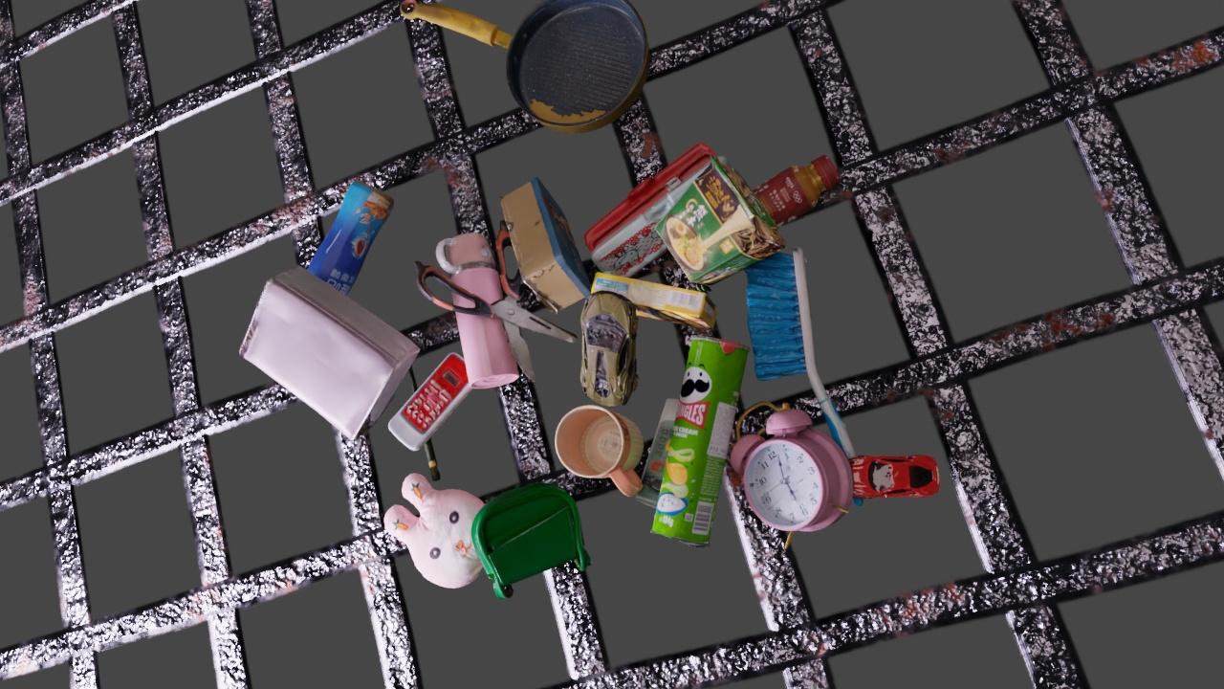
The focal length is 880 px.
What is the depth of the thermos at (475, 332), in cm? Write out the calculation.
Opposite edges: (460, 234), (500, 386)
True span across the line of sight ≈ 20.4 cm
Span in pixels = √((500 − 460)² + (386 − 234)²) = 157 px
Depth = focal length × true span / span in pixels = 880 × 20.4 / 157 = 114.3 cm
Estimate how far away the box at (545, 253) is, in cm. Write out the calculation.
Opposite edges: (520, 186), (566, 307)
True span across the line of sight ≈ 16.1 cm
Span in pixels = √((566 − 520)² + (307 − 186)²) = 129 px
Depth = focal length × true span / span in pixels = 880 × 16.1 / 129 = 109.8 cm
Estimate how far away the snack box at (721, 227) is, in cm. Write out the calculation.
Opposite edges: (709, 156), (776, 253)
True span across the line of sight ≈ 13.3 cm
Span in pixels = √((776 − 709)² + (253 − 156)²) = 118 px
Depth = focal length × true span / span in pixels = 880 × 13.3 / 118 = 99.2 cm
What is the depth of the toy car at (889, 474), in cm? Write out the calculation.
Opposite edges: (853, 477), (939, 475)
True span across the line of sight ≈ 9.6 cm
Span in pixels = √((939 − 853)² + (477 − 475)²) = 86 px
Depth = focal length × true span / span in pixels = 880 × 9.6 / 86 = 98.2 cm
